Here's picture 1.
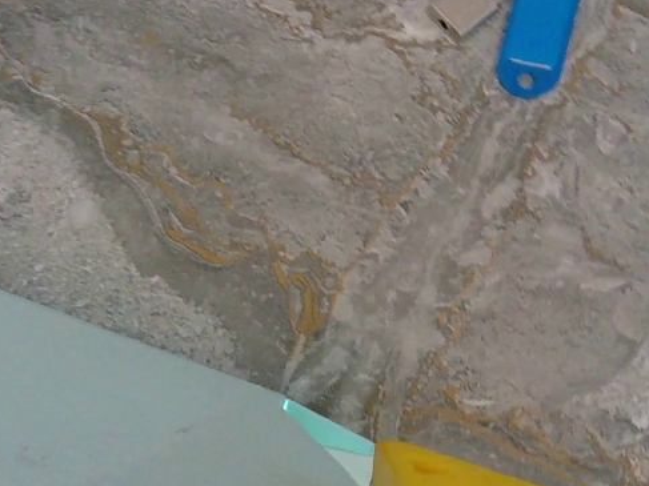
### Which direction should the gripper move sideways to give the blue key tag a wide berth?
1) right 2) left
2

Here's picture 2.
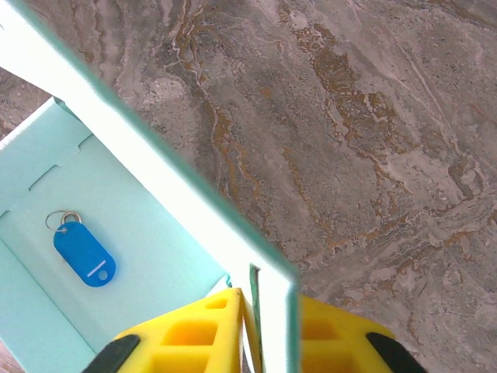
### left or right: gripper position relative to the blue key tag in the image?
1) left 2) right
2

